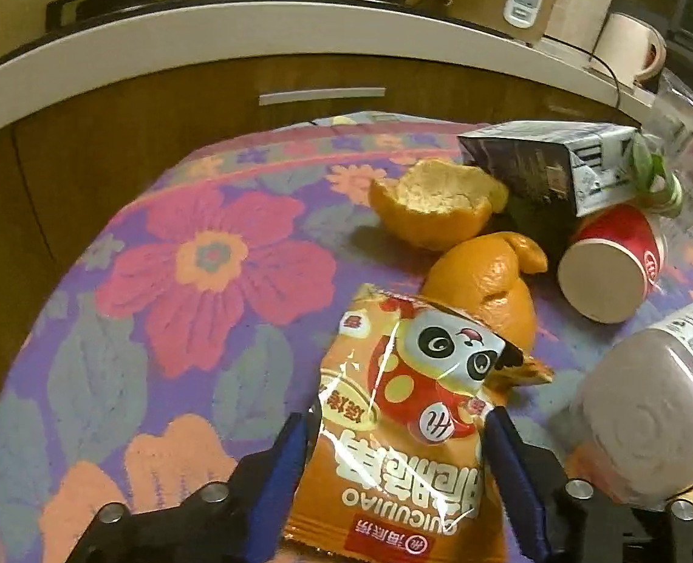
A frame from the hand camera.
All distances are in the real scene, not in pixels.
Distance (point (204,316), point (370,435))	9.4 cm
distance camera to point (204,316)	15.8 cm
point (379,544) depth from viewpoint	8.5 cm
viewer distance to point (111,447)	11.1 cm
